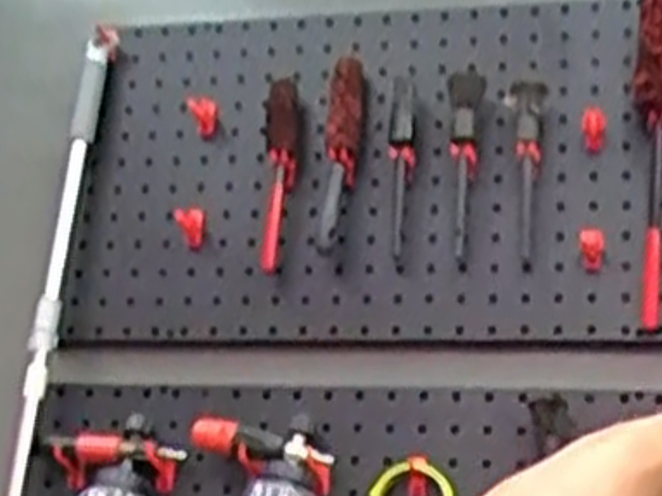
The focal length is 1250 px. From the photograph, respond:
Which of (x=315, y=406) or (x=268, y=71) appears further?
(x=268, y=71)

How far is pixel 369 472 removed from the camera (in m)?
1.371

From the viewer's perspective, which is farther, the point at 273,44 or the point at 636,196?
the point at 273,44

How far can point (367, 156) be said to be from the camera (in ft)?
4.861

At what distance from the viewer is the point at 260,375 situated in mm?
1422

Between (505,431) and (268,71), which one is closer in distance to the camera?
(505,431)

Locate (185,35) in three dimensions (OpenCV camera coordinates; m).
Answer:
(-0.182, -0.267, 1.603)

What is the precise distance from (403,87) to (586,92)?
0.216 m

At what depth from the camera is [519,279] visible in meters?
1.400

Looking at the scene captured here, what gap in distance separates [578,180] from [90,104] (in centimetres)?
60.3

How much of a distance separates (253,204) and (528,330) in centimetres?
36.7

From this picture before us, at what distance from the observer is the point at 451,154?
1.452m

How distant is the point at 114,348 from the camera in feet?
4.909

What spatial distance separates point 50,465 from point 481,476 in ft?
1.648

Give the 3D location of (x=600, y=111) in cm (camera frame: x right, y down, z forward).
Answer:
(31.0, -15.7, 143.9)

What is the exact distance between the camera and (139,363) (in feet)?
4.841

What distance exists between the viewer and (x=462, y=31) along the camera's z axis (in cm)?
151.4

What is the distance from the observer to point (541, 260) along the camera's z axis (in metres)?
1.397

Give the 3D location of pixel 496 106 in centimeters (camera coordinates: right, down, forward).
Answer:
(19.3, -16.5, 145.9)

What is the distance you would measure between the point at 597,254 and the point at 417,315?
0.213m

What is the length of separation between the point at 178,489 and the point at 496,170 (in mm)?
512
